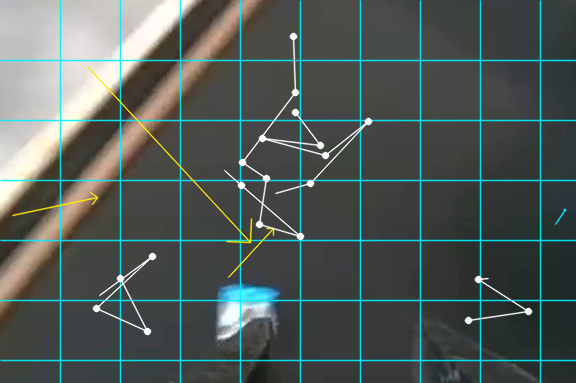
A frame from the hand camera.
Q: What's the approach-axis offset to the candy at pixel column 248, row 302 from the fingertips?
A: That'd be 22.7cm.
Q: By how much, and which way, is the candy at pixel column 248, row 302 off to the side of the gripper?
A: 4.6cm to the left.
